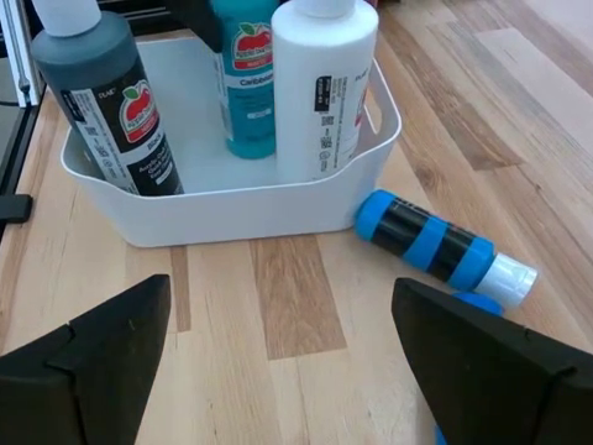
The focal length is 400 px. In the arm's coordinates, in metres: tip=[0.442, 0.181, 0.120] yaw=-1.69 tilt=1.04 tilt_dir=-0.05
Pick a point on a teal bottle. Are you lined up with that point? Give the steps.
Teal bottle: pixel (247, 85)
Going straight down, the gripper lands at: (294, 414)
Offset right in the image ≈ -0.017 m
Offset up in the image ≈ 0.183 m
Image right, in the arm's axes = (cos(yaw), sin(yaw)) = (cos(-1.69), sin(-1.69)) = (-0.119, -0.993)
Image up, in the arm's axes = (-sin(yaw), cos(yaw)) = (0.993, -0.119)
Move = offset right * image right + offset up * image up = -0.017 * (-0.119, -0.993) + 0.183 * (0.993, -0.119) = (0.184, -0.005) m
New position = tip + move = (0.442, 0.181) + (0.184, -0.005) = (0.626, 0.176) m
Distance to move = sqrt(0.184^2 + (-0.005)^2) = 0.184 m
Lined up (within 0.02 m)? 0.184 >= 0.02, so no
